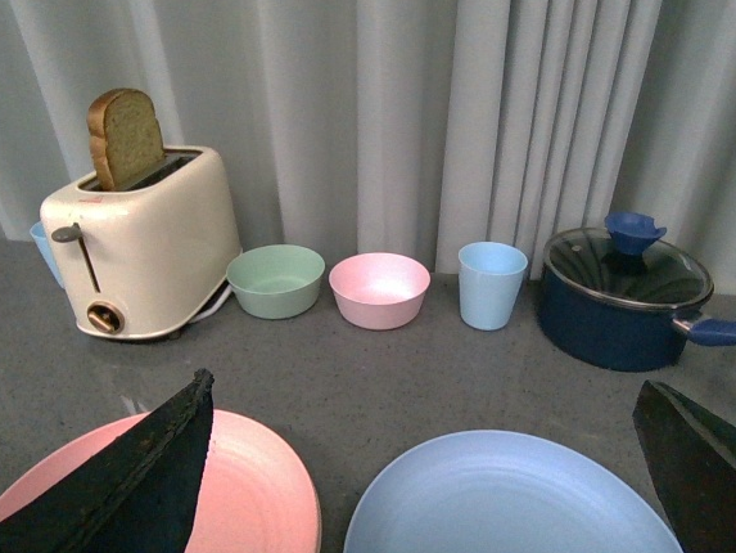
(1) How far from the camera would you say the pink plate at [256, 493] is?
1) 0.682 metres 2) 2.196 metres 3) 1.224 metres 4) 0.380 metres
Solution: 4)
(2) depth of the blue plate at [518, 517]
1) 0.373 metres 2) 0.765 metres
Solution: 1)
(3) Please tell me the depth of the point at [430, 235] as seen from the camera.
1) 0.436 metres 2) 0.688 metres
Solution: 2)
